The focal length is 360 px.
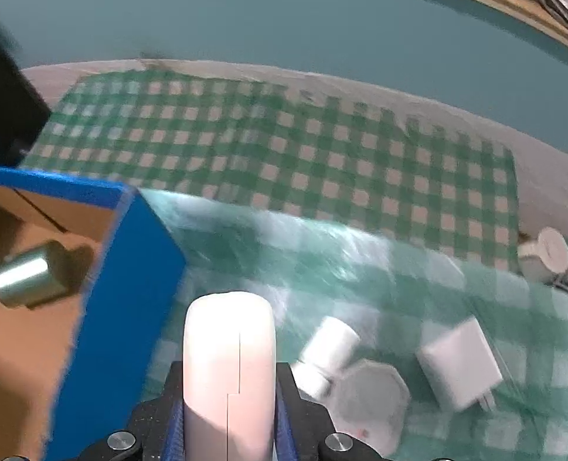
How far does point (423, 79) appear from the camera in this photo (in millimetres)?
674

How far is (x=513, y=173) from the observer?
2.268ft

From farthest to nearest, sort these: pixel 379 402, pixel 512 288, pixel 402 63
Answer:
1. pixel 402 63
2. pixel 512 288
3. pixel 379 402

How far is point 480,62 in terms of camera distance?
0.58 meters

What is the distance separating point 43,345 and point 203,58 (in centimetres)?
75.1

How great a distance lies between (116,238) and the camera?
0.16 metres

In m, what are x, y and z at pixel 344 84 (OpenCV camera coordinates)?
(0.140, -0.324, 0.752)

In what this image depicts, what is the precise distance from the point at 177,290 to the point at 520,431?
29.8cm

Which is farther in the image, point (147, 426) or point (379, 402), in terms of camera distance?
point (379, 402)

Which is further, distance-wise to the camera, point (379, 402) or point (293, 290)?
point (293, 290)

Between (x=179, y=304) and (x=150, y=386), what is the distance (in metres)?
0.07

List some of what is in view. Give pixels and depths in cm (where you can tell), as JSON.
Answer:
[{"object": "white oval case", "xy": [228, 396], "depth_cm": 8.3}, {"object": "checked cloth", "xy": [555, 373]}]

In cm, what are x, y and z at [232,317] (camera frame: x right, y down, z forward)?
(-1.4, 2.4, 9.6)

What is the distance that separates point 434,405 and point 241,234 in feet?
0.64

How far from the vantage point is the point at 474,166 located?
0.70 metres

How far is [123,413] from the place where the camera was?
0.20m

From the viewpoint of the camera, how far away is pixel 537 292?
0.841ft

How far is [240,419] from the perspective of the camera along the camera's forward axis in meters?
0.08
